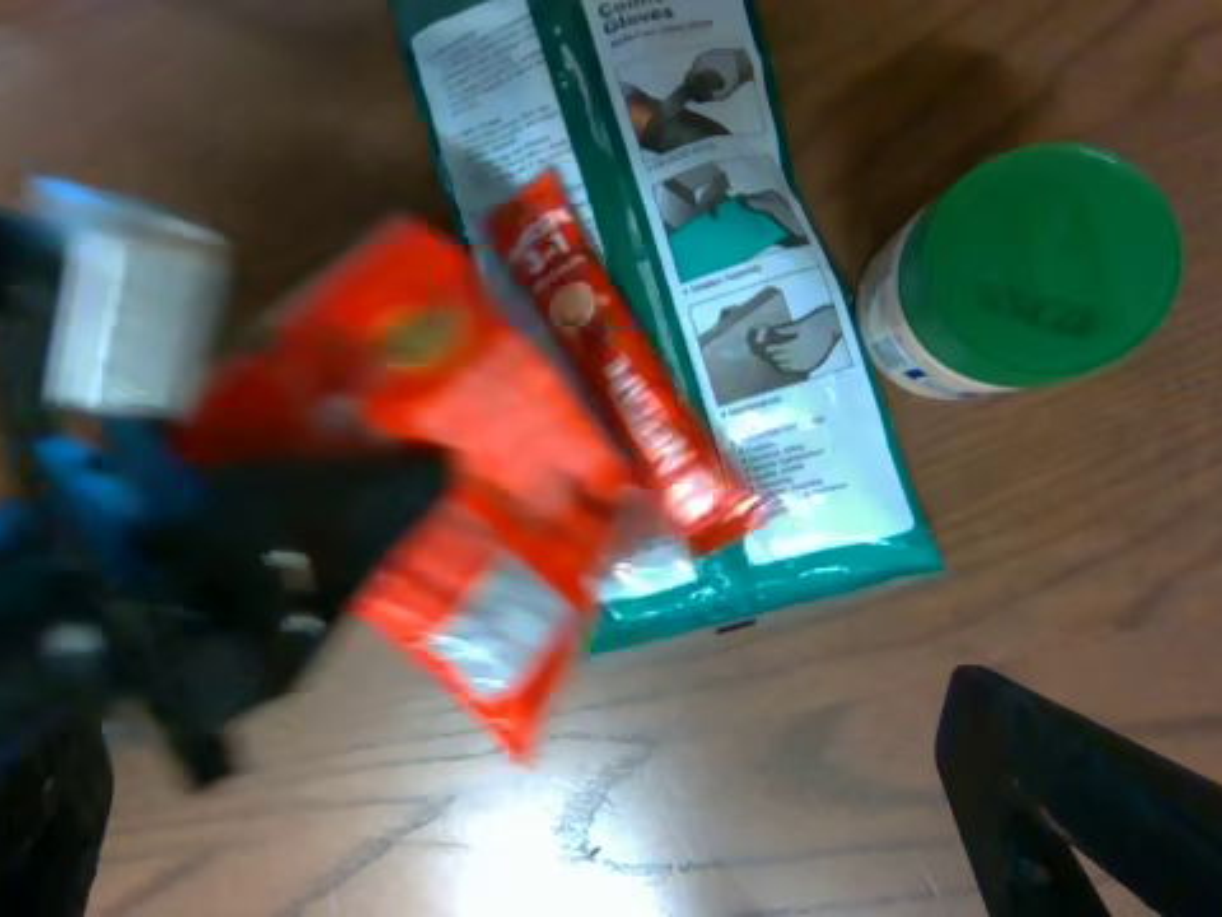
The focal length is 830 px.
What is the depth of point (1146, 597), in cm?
29.4
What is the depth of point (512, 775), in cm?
33.5
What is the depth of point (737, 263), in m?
0.299
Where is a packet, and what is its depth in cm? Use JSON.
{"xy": [393, 365], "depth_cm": 24.5}
